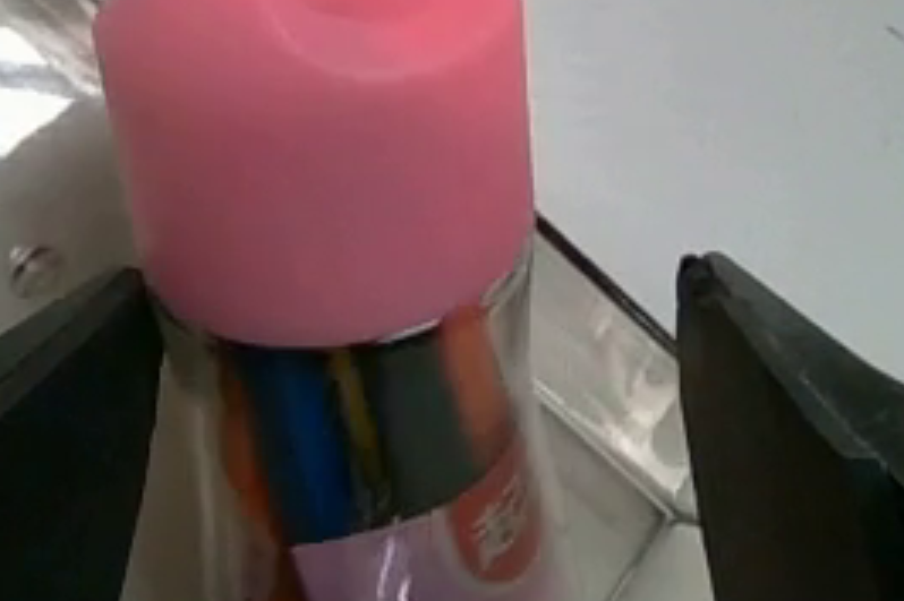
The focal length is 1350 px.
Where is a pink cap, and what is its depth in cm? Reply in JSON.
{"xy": [310, 66], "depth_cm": 12.5}
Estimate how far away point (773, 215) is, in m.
0.252
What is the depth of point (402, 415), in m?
0.137
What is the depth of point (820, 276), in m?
0.254
